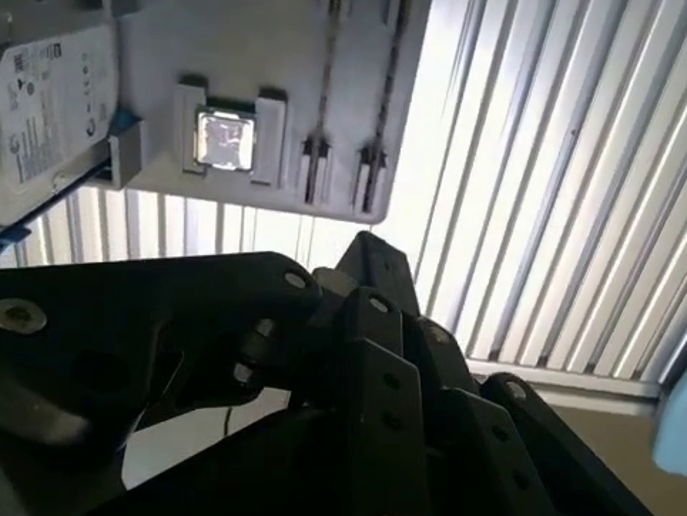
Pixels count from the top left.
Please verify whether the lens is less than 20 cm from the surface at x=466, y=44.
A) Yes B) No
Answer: B)
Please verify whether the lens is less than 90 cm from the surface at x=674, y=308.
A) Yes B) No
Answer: A)
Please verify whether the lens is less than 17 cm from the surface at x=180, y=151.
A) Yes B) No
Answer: B)
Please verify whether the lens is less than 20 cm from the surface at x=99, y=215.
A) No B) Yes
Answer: A)
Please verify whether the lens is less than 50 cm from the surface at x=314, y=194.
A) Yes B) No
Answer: A)
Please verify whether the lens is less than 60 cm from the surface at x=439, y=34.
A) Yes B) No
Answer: A)
